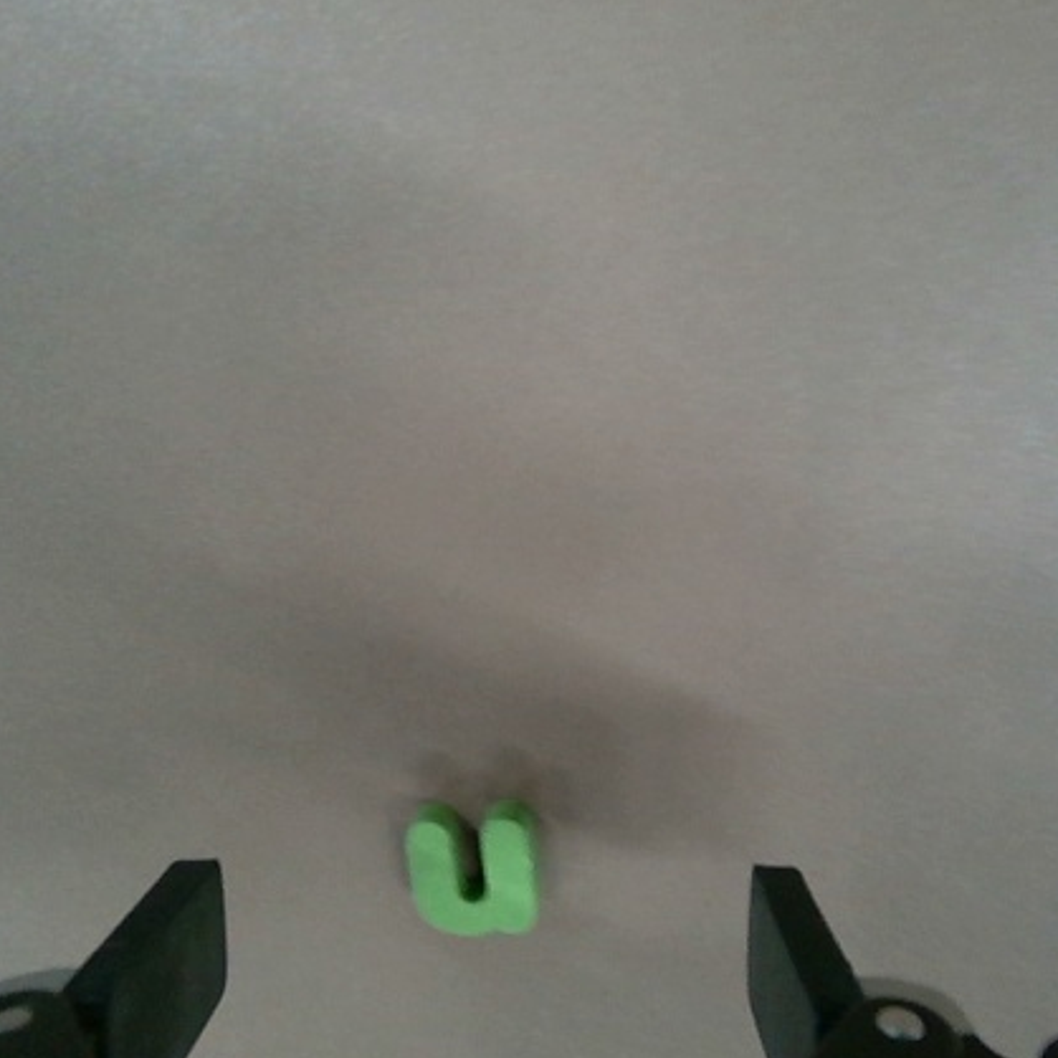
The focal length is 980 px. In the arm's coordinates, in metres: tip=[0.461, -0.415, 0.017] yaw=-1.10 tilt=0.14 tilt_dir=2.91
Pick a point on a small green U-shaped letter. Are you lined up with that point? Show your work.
Small green U-shaped letter: at (474, 887)
Spot straight below the gripper: (501, 871)
Gap right in the picture ≈ -0.005 m
Gap up in the picture ≈ -0.006 m
Picture right, in the arm's axes = (cos(yaw), sin(yaw)) = (cos(-1.10), sin(-1.10)) = (0.454, -0.891)
Picture up, in the arm's axes = (-sin(yaw), cos(yaw)) = (0.891, 0.454)
Move = gap right × picture right + gap up × picture up = -0.005 × (0.454, -0.891) + (-0.006) × (0.891, 0.454) = (-0.008, 0.002) m
New position = tip + move = (0.461, -0.415) + (-0.008, 0.002) = (0.453, -0.413) m
Distance to move = √((-0.008)² + 0.002²) = 0.008 m
Lined up (within 0.02 m)? 0.008 < 0.02, so yes
